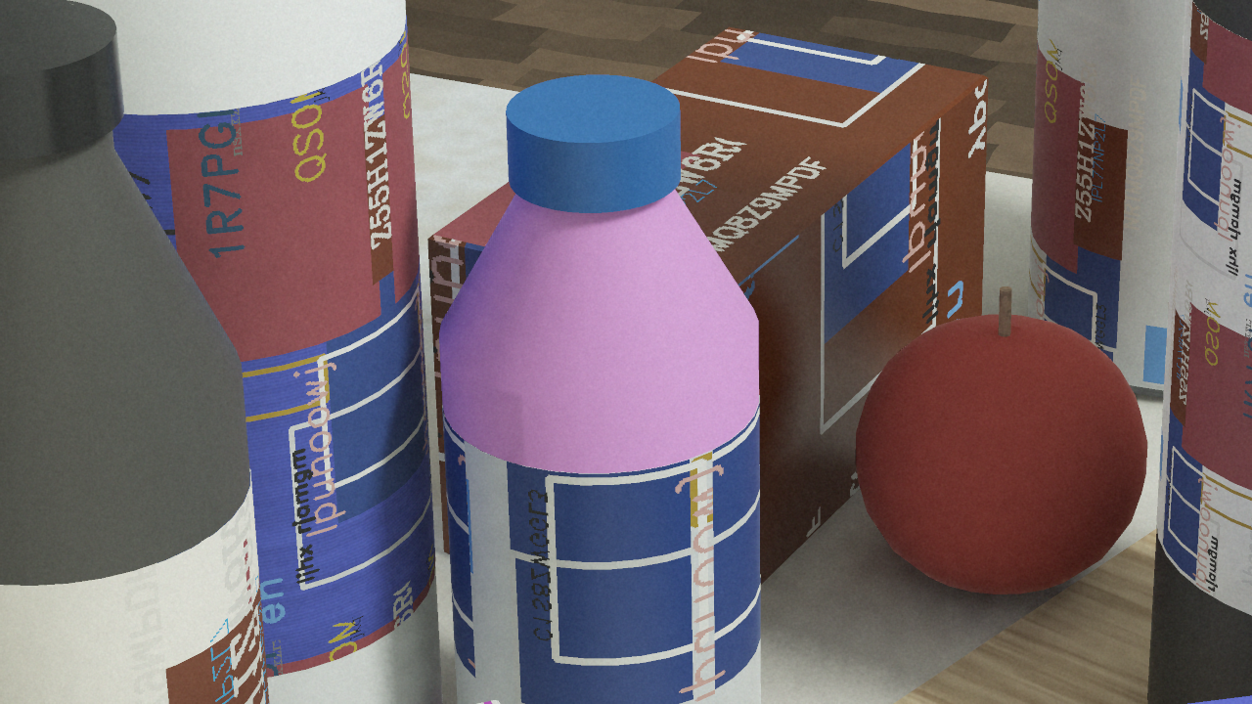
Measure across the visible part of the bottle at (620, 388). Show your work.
Real size ≈ 5.6 cm
Edge pixels: (442, 390), (758, 388)
Size in the image = sqrt((758 - 442)^2 + (390 - 388)^2) = 316 px
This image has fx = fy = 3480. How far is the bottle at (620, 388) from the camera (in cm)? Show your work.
Distance = focal length * real size / size in the image = 3480 * 5.6 / 316 = 61.7 cm
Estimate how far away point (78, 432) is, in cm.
50.6
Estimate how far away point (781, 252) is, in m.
0.699
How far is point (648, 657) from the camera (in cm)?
61.7
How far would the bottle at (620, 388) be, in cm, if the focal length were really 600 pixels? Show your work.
Distance = focal length * real size / size in the image = 600 * 5.6 / 316 = 10.6 cm
